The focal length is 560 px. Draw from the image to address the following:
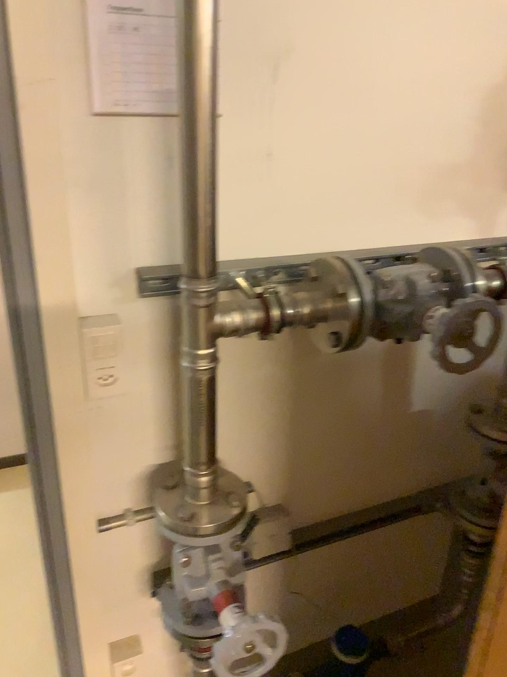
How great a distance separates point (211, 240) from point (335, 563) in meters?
1.08

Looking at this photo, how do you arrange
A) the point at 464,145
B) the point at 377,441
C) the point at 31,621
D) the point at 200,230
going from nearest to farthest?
the point at 200,230, the point at 464,145, the point at 377,441, the point at 31,621

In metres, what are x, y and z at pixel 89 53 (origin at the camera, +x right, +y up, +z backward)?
(-0.24, 0.41, -0.84)

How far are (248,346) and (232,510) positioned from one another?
0.33 meters

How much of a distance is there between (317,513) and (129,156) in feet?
3.14

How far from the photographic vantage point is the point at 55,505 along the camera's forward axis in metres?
1.07

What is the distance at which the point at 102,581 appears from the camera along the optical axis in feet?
3.89

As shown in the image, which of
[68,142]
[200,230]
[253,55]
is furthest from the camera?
[253,55]

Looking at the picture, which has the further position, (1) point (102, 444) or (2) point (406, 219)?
(2) point (406, 219)

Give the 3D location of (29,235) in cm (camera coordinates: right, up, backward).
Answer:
(-35, 15, -87)

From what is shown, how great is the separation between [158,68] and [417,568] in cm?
154

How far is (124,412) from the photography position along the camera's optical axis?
1.08 m

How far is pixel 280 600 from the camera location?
1459mm

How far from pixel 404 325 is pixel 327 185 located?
0.32m

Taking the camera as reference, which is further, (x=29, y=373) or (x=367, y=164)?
(x=367, y=164)

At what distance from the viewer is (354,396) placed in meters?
1.31

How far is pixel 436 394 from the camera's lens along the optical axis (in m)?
1.43

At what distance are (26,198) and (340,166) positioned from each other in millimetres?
571

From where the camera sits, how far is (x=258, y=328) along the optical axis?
885mm

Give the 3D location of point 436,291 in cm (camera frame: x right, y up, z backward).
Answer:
(31, 7, -94)

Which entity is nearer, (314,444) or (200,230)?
(200,230)

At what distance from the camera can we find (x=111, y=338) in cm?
98

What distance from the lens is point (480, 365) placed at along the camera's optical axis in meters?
1.43
